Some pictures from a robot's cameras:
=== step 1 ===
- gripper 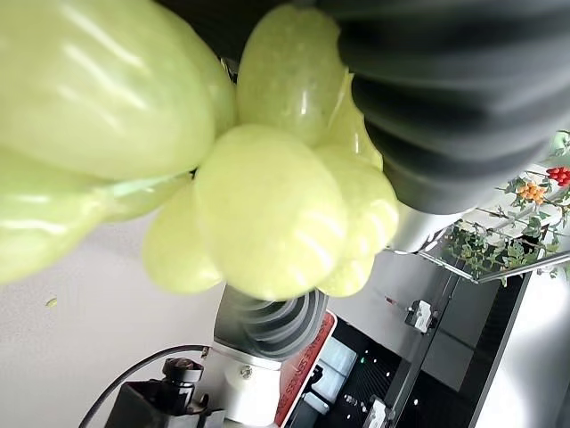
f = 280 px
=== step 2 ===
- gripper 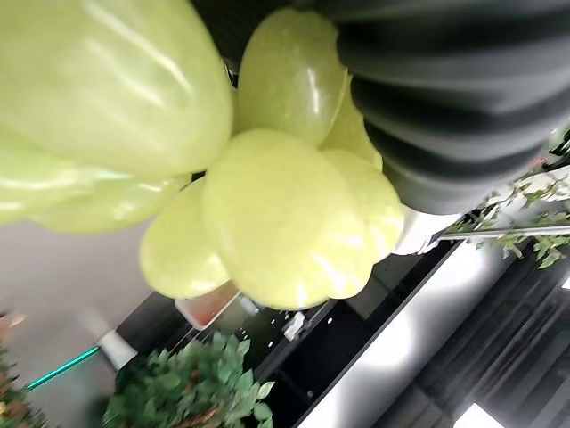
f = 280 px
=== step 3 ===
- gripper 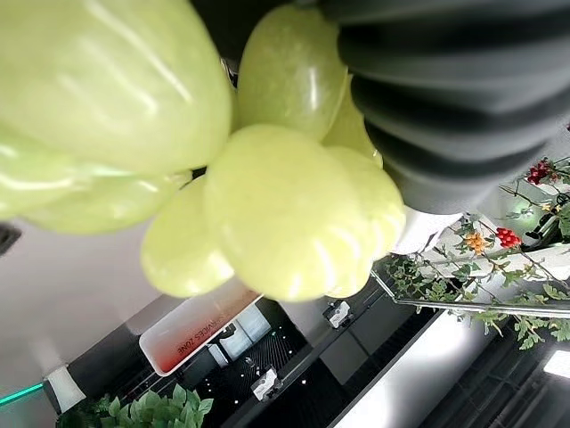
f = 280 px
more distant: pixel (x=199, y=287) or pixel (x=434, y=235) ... pixel (x=434, y=235)
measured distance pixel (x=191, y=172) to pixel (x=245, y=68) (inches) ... 1.2
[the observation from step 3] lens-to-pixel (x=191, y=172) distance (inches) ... 2.8
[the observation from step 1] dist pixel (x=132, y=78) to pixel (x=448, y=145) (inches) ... 2.5
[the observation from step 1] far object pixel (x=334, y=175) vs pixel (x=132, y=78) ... pixel (x=334, y=175)
